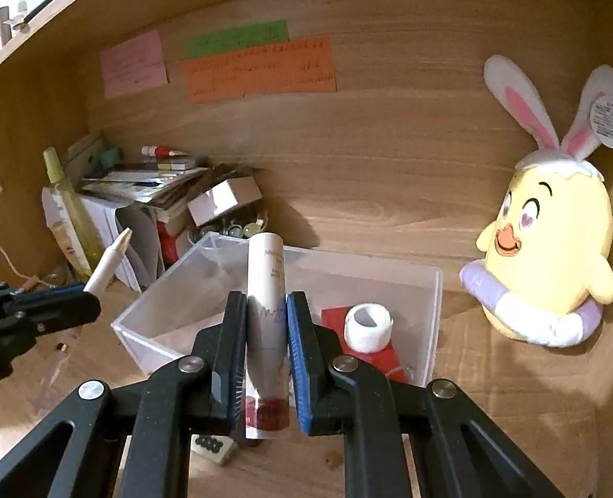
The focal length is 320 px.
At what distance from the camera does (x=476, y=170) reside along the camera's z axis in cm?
33.2

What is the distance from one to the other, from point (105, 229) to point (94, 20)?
25.9 centimetres

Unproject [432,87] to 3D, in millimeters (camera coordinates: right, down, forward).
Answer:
(142, -168, 298)

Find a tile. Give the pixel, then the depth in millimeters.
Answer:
(214, 446), 214 millimeters

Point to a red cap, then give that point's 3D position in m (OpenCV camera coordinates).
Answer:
[267, 415], at (-0.011, 0.056, 0.098)

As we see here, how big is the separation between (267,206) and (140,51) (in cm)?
30.8

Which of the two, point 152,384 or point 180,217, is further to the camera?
point 180,217

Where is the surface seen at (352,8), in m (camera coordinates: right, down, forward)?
(0.059, -0.252, 0.272)

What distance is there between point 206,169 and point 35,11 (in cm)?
30.1

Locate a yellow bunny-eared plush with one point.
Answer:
[545,252]

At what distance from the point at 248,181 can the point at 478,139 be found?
29.5 centimetres

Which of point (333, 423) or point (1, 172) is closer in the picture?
point (333, 423)

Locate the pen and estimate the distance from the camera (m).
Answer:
(109,265), 0.162 m

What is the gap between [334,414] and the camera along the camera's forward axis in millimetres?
70

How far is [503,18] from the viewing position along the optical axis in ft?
0.731

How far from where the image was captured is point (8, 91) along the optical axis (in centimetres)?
29.2

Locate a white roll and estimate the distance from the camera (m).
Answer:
(368, 325), 0.271 m

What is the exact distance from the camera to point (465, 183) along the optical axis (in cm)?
34.6

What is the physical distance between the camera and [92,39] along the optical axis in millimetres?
305

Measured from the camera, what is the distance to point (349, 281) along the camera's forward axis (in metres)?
0.324

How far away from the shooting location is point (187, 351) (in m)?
0.291

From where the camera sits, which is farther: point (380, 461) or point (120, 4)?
point (120, 4)
